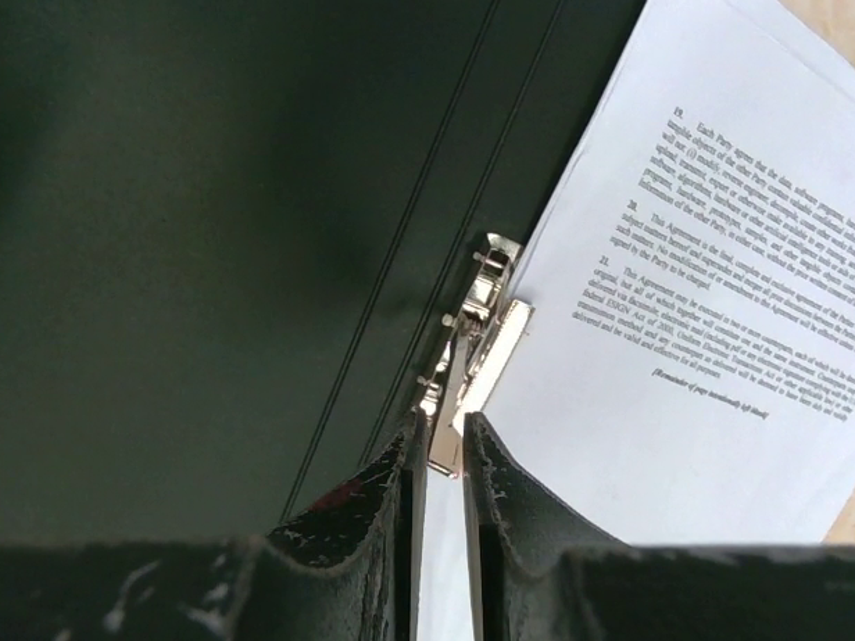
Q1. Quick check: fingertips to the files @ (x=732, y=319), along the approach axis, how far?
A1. about 3.2in

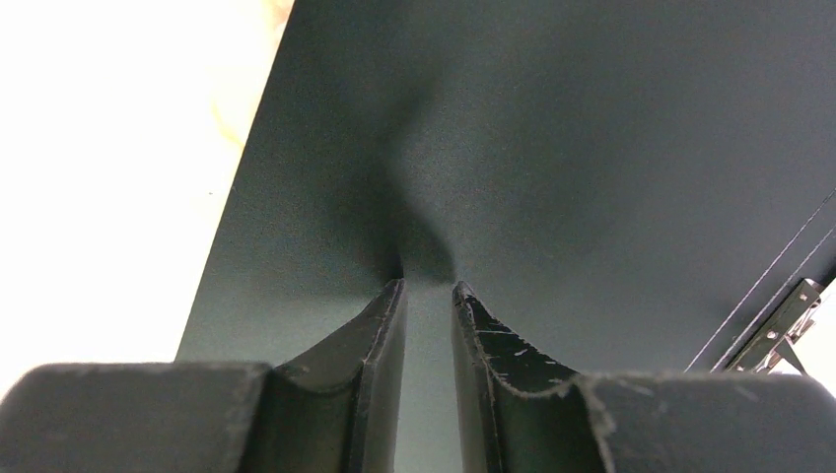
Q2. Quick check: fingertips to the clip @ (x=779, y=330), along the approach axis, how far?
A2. about 0.8in

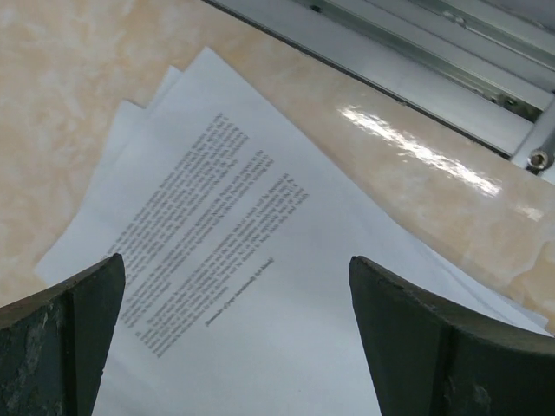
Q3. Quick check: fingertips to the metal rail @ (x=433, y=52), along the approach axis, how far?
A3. about 5.3in

